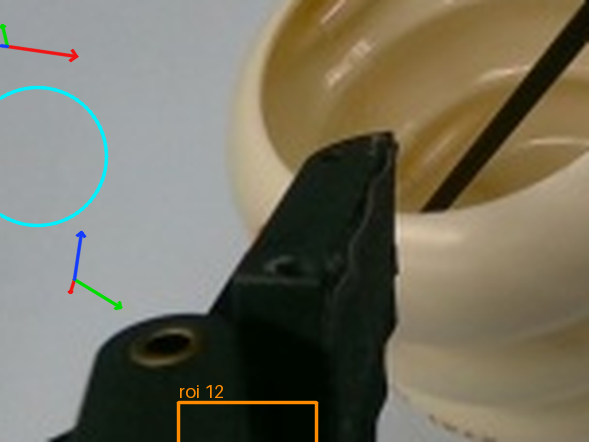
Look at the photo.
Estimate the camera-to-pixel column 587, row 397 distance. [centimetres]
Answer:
17.9 cm.
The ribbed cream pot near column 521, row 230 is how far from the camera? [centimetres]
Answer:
It's roughly 13.5 cm from the lens.
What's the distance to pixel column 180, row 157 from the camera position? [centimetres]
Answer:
Depth: 31.4 cm.
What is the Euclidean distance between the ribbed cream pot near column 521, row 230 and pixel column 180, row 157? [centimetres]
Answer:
Looks like 19.6 cm.
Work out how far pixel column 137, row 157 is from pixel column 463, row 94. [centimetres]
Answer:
Estimated: 15.2 cm.
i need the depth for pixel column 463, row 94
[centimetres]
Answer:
Around 20.6 cm.
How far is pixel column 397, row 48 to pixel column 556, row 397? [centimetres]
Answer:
8.7 cm or so.
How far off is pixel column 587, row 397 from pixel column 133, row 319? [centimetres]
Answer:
It's about 15.4 cm.
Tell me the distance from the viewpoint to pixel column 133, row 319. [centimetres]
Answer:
Roughly 28.6 cm.
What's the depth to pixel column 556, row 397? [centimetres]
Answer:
17.1 cm.
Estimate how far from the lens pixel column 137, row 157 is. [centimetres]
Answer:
Maybe 32.4 cm.
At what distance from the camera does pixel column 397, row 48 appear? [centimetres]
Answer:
Its depth is about 19.6 cm.
